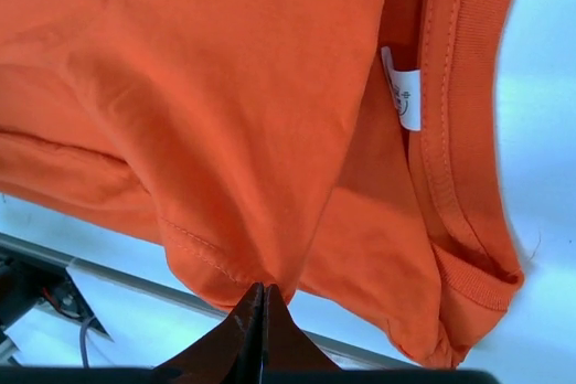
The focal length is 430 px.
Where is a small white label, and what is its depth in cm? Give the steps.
Position in the image: (403, 84)
Opposite edges: (392, 91), (419, 83)
Apparent size = sqrt((419 - 392)**2 + (91 - 83)**2) = 28 px
Physical size ~ 1.1 cm
Depth = focal length * physical size / apparent size = 430 * 1.1 / 28 = 16.9 cm
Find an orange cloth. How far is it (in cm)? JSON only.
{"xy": [208, 117], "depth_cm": 17.6}
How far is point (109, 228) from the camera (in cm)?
34.2
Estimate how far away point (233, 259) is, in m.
0.164
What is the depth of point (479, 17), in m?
0.149
